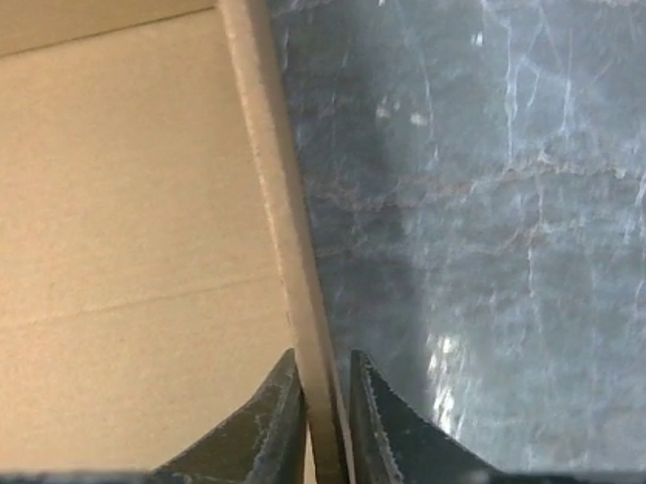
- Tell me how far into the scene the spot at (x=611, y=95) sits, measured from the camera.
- Its depth is about 17.4 centimetres.
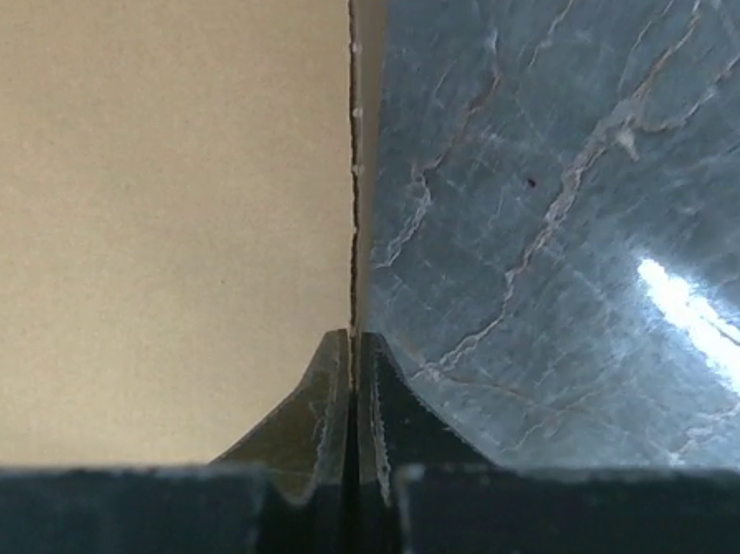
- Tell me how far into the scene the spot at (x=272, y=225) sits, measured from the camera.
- Its depth is about 19.1 centimetres.
